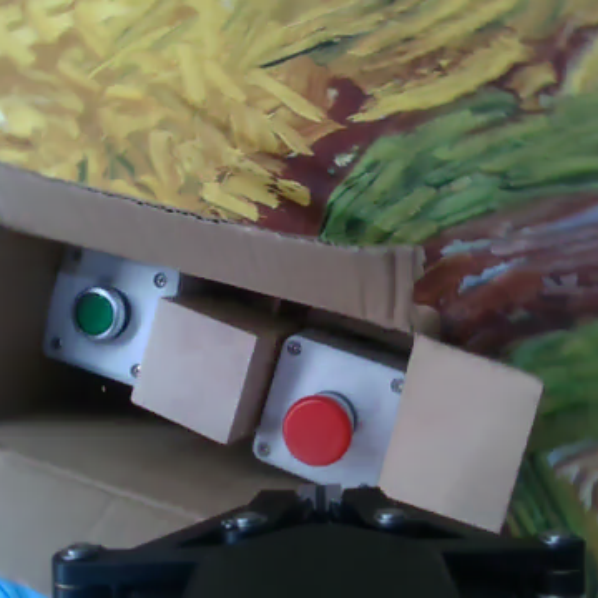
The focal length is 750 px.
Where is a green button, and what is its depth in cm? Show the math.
Location: (97, 316)
Opposite edges: (78, 298), (109, 329)
Span in the image = sqrt((109 - 78)^2 + (329 - 298)^2) = 44 px
Real span: about 2.1 cm
Distance = focal length * real span / span in the image = 750 * 2.1 / 44 = 35.8 cm
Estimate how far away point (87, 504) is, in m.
0.308
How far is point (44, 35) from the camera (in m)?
0.456
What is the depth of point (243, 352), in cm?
31.6
